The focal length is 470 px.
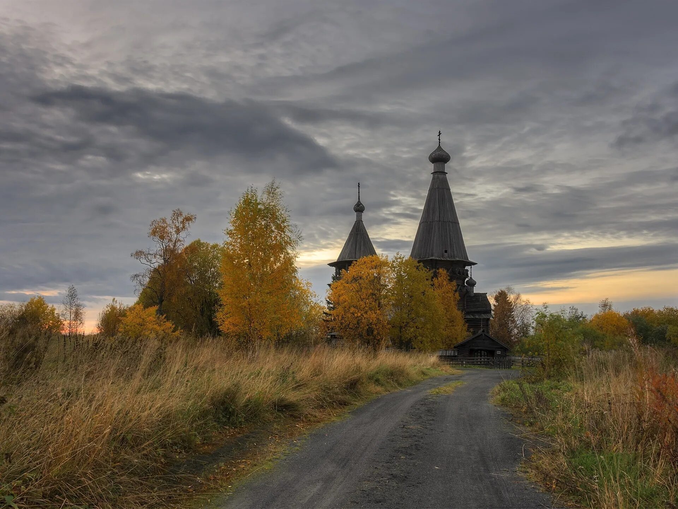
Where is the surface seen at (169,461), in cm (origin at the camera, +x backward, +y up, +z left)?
(-646, -286, 234)

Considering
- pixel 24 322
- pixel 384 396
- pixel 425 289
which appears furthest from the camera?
pixel 425 289

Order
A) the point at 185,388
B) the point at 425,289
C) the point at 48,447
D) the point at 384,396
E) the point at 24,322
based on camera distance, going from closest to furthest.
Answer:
the point at 48,447, the point at 185,388, the point at 24,322, the point at 384,396, the point at 425,289

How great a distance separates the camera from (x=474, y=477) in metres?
6.46

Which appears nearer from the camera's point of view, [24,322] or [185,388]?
[185,388]

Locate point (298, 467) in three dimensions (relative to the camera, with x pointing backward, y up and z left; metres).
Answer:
(-6.82, -3.10, 0.59)

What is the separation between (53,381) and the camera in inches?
280

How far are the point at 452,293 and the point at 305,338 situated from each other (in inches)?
1421

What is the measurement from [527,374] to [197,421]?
53.3 feet

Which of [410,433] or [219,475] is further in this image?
[410,433]

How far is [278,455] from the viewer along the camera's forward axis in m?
7.43

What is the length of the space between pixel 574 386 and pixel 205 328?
38.9 metres

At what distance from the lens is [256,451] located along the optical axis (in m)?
7.53

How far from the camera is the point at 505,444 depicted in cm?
841

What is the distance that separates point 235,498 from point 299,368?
736 cm

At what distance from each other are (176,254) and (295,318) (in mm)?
21707

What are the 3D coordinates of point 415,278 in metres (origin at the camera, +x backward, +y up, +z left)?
(-42.06, -2.18, -6.92)

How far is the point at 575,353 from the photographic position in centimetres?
1852

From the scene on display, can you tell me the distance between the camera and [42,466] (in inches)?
191

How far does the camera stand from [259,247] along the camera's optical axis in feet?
77.9

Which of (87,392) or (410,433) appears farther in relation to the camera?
(410,433)

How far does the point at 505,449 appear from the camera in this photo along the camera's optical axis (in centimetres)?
812

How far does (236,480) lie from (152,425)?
4.77 ft
